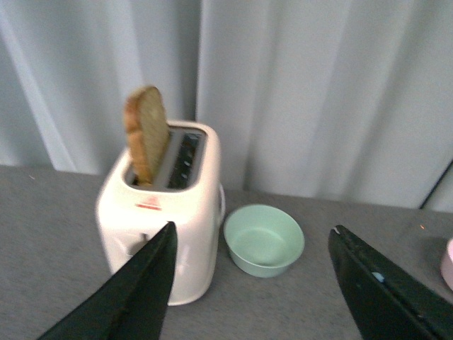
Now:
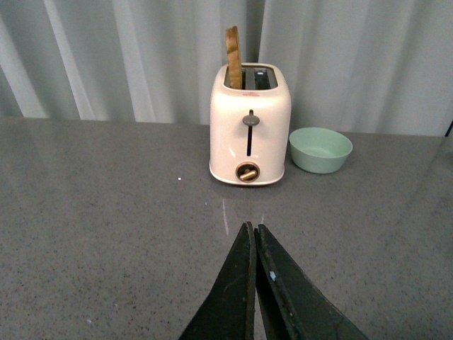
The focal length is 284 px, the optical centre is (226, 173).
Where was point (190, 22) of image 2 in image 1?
[109, 62]
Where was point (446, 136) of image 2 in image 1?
[421, 208]
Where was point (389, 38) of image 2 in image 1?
[361, 100]
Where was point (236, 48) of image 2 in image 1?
[138, 127]
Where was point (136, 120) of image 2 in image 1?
[55, 167]
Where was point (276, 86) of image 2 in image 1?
[197, 179]
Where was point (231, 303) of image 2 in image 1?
on the gripper
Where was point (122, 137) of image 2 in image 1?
[26, 197]
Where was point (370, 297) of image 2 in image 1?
out of view
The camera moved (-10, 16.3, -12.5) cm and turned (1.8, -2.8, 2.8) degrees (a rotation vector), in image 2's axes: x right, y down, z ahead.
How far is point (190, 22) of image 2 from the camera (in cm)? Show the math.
In image 1: (109, 62)
Lens distortion: small
Corrected for the turn = (109, 62) rotated by (-1.8, 2.8, -2.8) degrees = (121, 79)
Shift in x = 121 − 190 = -69 px
Pixels from centre = 121 − 226 = -105 px
Depth = (focal length × move right − pixels from centre × move ahead) / shift = (284 × (-10) − (-105) × (-12.5)) / (-69) = (-2840 − 1312.5) / (-69) = -4152.5 / (-69) = 60.2 cm
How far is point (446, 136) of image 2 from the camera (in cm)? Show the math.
In image 1: (421, 208)
Lens distortion: small
Corrected for the turn = (421, 208) rotated by (-1.8, 2.8, -2.8) degrees = (445, 208)
Shift in y = 208 − 136 = 72 px
Pixels from centre = 208 − 173 = 35 px
Depth = (focal length × move down − pixels from centre × move ahead) / shift = (284 × 16.3 − 35 × (-12.5)) / 72 = (4629.2 − (-437.5)) / 72 = 5066.7 / 72 = 70.4 cm
